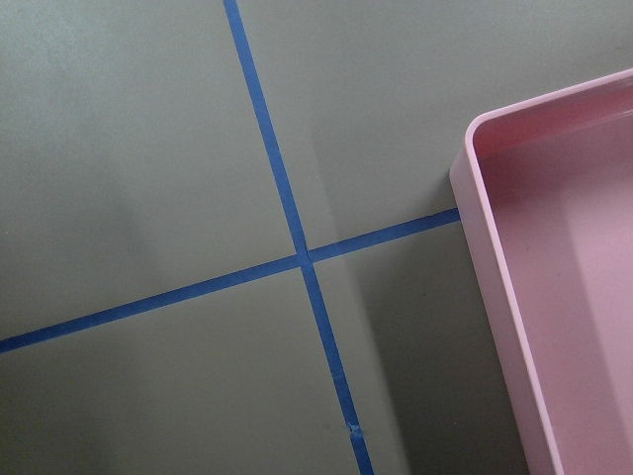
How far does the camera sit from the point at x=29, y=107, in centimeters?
It's about 36.8 centimeters away.
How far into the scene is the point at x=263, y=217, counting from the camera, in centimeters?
The camera is 35.0 centimeters from the point at x=263, y=217.
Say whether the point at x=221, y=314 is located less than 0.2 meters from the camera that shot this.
no
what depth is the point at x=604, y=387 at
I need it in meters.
That's 0.324 meters.
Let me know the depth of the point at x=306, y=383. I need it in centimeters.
Roughly 35.0 centimeters from the viewpoint.
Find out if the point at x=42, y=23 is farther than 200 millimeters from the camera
yes
